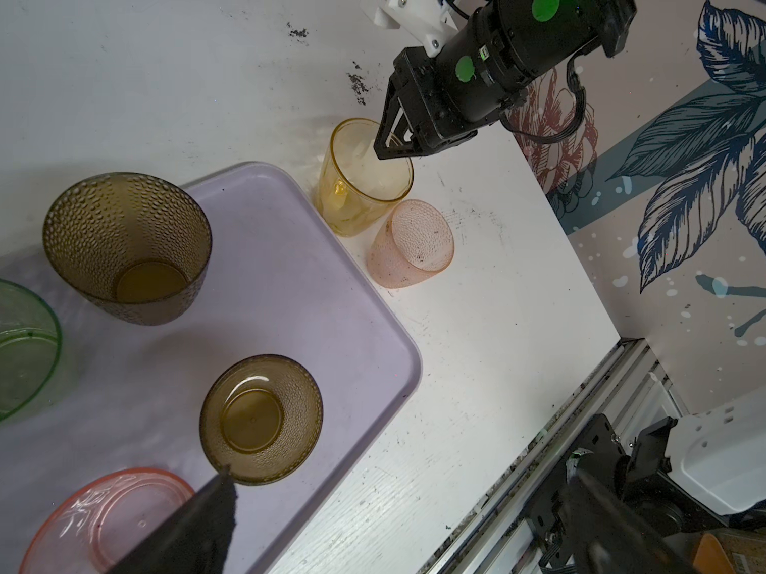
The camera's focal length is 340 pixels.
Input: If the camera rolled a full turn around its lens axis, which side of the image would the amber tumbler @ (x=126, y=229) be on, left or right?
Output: Left
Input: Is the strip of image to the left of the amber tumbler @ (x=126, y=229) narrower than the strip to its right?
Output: Yes
